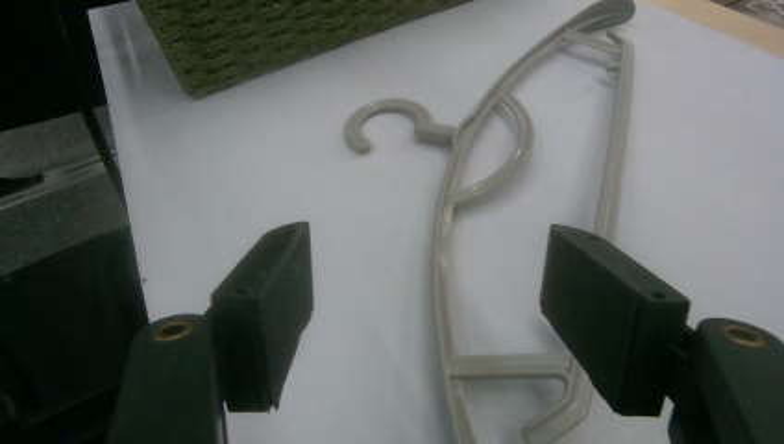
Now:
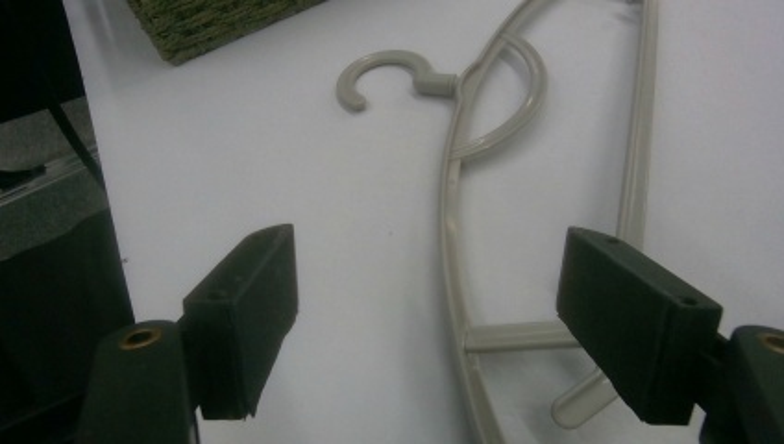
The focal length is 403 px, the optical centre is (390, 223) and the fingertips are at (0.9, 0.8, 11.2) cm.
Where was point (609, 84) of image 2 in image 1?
[588, 141]
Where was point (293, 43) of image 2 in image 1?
[306, 85]
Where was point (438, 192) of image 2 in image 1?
[433, 232]
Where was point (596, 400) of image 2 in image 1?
[561, 425]
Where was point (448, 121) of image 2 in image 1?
[444, 167]
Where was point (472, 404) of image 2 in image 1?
[455, 425]
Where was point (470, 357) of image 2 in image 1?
[455, 383]
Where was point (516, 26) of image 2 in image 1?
[508, 85]
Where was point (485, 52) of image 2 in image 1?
[480, 107]
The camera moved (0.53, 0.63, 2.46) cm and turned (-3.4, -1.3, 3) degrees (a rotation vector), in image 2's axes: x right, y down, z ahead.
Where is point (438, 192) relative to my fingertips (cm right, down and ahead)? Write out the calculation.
Same point in image 1: (433, 232)
Lens distortion: small
Corrected for the turn = (433, 232) rotated by (3.4, 1.3, -3) degrees = (442, 206)
Disparity in y = 206 − 192 = 14 px
Pixels from centre = 206 − 223 = -17 px
Depth = (focal length × move down − pixels from centre × move ahead) / disparity = (403 × 0.63 − (-17) × 2.46) / 14 = (253.89 − (-41.82)) / 14 = 295.71 / 14 = 21.1 cm
Right of the camera = (x − centre x) × depth / focal length = (438 − 390) × 21.1 / 403 = 2.5 cm
Down from the camera = (y − centre y) × depth / focal length = (192 − 223) × 21.1 / 403 = -1.6 cm
From the fingertips = (right, down, depth) − fingertips = (2.5, -1.6, 21.1) − (0.9, 0.8, 11.2) = (1.6, -2.4, 9.9) cm
Would closing now pinch that exact spot? no
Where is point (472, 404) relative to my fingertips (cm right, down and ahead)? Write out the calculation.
Same point in image 1: (455, 425)
Lens distortion: small, but the shift is too small to rely on once the turn is undone
Depth ≈ 15.1 cm
Right of the camera = (x − centre x) × depth / focal length = (472 − 390) × 15.1 / 403 = 3.1 cm
Down from the camera = (y − centre y) × depth / focal length = (404 − 223) × 15.1 / 403 = 6.8 cm
From the fingertips = (right, down, depth) − fingertips = (3.1, 6.8, 15.1) − (0.9, 0.8, 11.2) = (2.2, 6.0, 3.9) cm
Would closing now pinch that exact spot? no
